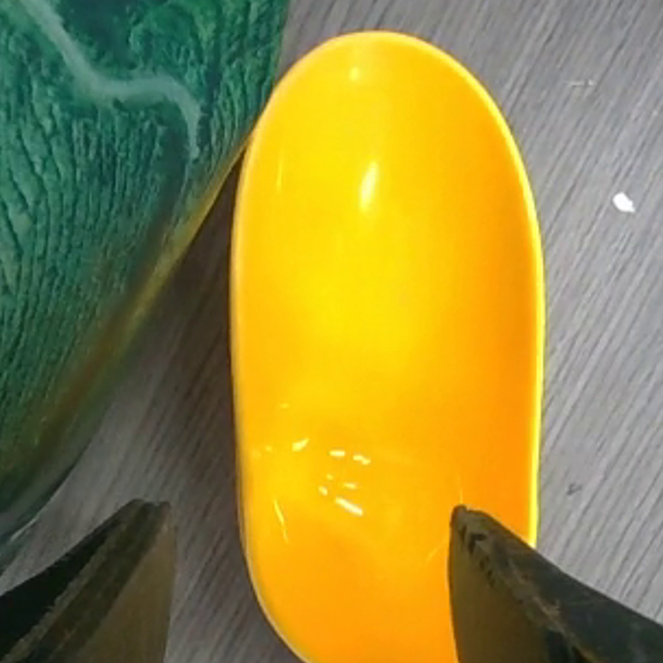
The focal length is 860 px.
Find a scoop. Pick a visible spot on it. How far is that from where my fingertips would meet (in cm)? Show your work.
Where the fingertips would meet: at (310, 526), depth ≈ 14.9 cm
Scoop: at (387, 284), depth ≈ 16.2 cm
Ahead = object depth - fingertip depth = 16.2 - 14.9 = 1.3 cm
Right of the fingertips ≈ 1.4 cm
Down from the fingertips ≈ -4.4 cm
Distance = √(ahead² + right² + down²) = √(1.3² + 1.4² + (-4.4)²) = 4.8 cm
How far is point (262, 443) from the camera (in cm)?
16.3
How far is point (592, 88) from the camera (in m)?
0.200
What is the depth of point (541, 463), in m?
0.209
